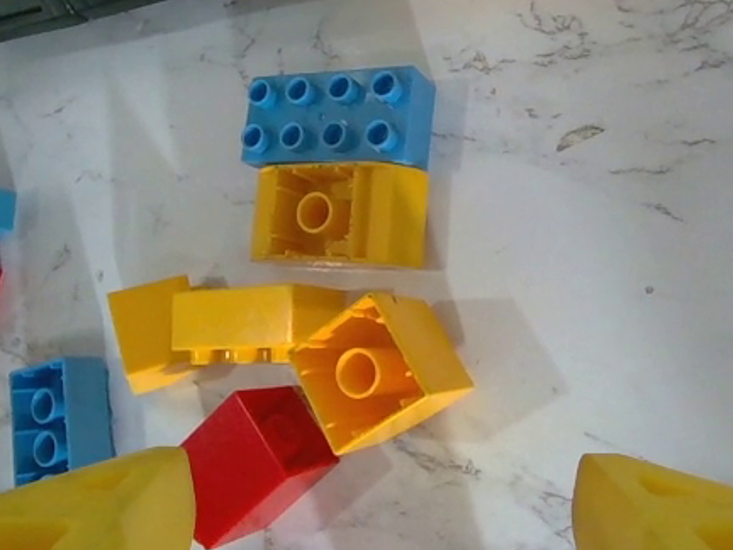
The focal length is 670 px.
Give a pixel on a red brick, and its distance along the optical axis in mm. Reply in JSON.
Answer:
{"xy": [262, 460], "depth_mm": 202}

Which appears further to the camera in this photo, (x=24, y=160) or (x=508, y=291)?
(x=24, y=160)

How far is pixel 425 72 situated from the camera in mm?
225

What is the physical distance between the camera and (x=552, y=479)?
0.194 m

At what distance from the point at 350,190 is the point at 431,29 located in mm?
65

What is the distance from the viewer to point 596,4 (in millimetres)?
201

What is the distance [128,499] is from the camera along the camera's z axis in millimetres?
77

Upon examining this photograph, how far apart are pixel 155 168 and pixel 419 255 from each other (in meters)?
0.129

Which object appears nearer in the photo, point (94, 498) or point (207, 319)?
point (94, 498)

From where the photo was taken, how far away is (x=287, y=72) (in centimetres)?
25.2

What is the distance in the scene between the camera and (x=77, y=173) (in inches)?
11.77

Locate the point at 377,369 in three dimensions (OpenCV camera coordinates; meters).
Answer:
(0.003, 0.024, 0.177)

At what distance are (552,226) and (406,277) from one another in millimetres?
50

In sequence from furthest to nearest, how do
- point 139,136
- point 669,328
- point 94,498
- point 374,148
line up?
point 139,136
point 374,148
point 669,328
point 94,498

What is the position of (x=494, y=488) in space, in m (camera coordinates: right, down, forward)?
(0.038, 0.063, 0.202)

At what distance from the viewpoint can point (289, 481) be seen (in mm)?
201

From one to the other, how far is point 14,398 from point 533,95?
0.226 m

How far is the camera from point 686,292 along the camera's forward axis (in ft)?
0.598
